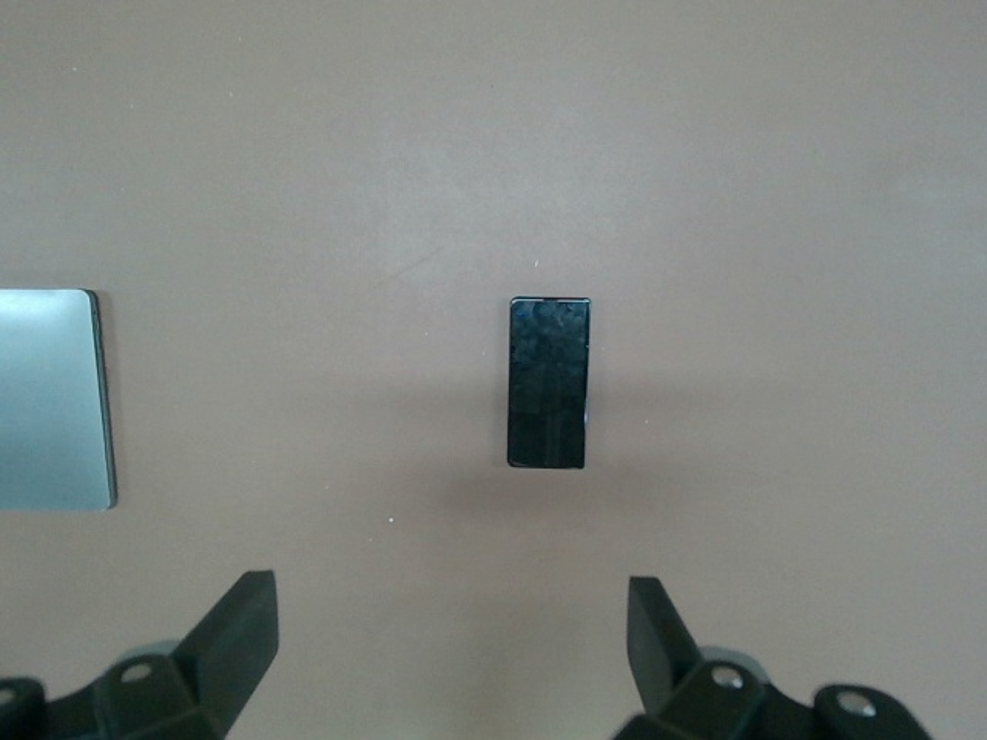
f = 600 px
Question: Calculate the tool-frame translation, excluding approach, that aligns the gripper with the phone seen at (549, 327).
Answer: 2 inches to the right, then 2 inches up

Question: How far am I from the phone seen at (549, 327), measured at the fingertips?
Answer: approx. 16 inches

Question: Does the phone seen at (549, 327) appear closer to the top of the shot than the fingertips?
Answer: yes

